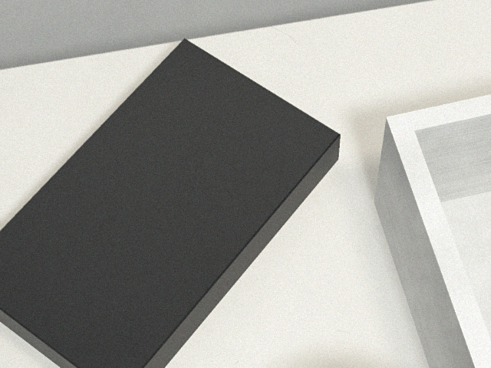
- what is distance of the spot at pixel [348, 79] to the camera
- It's 59.1 cm away.
- what is distance of the spot at pixel [99, 49] to the camera
- It's 73.5 cm away.
- what is distance of the spot at pixel [73, 234] to the camera
- It's 52.5 cm away.
- what is distance of the spot at pixel [295, 173] to the camera
- It's 53.7 cm away.
